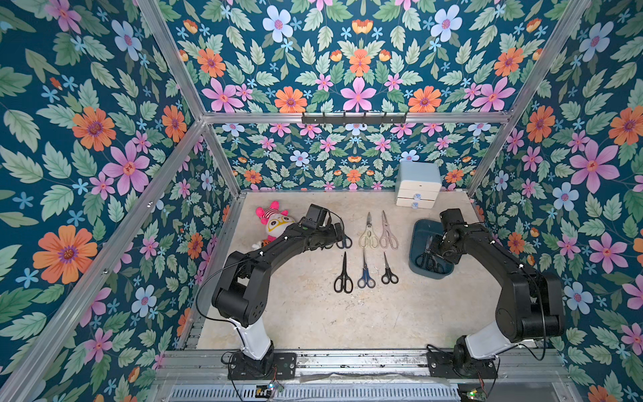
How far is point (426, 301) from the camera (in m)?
0.885
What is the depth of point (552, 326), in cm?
45.4
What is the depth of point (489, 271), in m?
0.559
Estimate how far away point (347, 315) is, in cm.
85.7
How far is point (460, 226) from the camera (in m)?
0.671
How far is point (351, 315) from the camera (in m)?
0.857
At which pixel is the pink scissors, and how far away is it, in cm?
(387, 239), 105.2 cm
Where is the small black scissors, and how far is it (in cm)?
(388, 276), 93.7 cm
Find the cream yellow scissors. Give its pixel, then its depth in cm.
(369, 238), 104.6 cm
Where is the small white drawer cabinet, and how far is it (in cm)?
(417, 184), 106.0 cm
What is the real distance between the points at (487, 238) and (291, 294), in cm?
66.6
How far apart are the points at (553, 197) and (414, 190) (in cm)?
47.1
